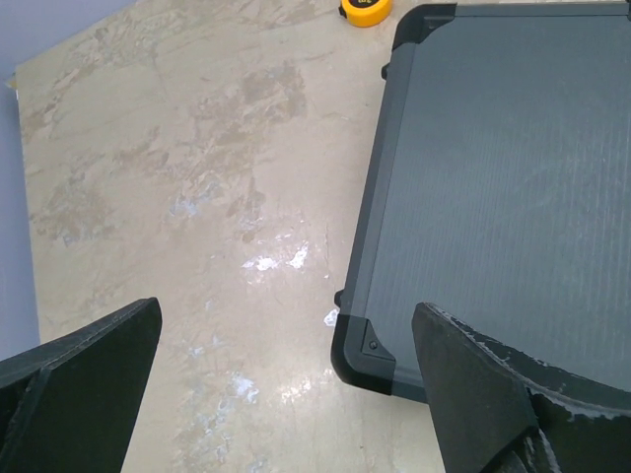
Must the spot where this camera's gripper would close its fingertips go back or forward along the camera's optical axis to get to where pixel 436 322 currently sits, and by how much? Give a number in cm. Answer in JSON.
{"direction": "back", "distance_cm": 2.6}

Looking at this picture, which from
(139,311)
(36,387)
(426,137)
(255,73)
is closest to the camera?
(36,387)

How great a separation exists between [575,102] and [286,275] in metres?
0.284

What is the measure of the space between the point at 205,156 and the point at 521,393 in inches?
18.54

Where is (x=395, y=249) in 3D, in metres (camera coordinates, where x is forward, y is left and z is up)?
(0.307, -0.057, -0.010)

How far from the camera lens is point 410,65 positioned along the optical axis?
1.135ft

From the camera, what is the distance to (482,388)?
0.091 meters

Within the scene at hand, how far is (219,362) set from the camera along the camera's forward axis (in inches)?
16.78

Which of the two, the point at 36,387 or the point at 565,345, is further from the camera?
the point at 565,345

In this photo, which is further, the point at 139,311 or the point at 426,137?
the point at 426,137

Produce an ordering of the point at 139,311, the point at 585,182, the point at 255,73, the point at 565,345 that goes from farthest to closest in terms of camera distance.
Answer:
the point at 255,73 → the point at 585,182 → the point at 565,345 → the point at 139,311

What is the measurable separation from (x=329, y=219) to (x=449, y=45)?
190mm

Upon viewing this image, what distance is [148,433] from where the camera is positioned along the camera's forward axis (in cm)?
42.5

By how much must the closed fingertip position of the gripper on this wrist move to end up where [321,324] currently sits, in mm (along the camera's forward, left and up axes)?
(262, -16, -60)

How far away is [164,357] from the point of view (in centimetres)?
44.3

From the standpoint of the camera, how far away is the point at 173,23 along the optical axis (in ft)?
1.881

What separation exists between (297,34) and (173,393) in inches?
16.95

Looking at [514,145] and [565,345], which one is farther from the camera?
[514,145]

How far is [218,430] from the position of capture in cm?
40.8

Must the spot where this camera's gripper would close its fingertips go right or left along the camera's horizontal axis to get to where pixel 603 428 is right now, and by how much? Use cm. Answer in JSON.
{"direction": "right", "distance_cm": 4.7}

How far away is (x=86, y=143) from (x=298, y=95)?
294 mm

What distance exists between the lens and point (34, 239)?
20.95 inches

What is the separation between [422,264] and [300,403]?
0.190 m

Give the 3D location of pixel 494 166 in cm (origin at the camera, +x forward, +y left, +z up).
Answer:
(30.7, -12.8, 5.0)

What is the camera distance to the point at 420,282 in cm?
29.6

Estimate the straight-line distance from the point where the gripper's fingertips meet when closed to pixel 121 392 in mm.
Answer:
57

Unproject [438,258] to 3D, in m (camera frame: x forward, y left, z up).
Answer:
(0.297, -0.085, -0.015)
